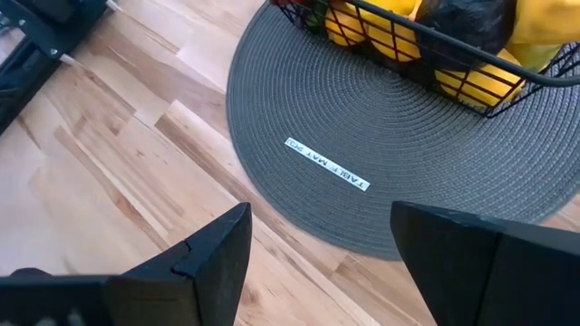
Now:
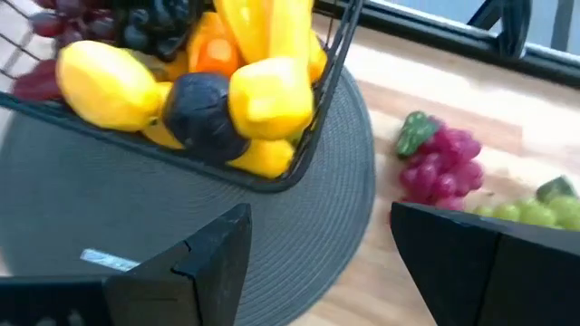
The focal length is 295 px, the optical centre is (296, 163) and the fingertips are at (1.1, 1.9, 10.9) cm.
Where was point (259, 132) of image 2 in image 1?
[545, 29]
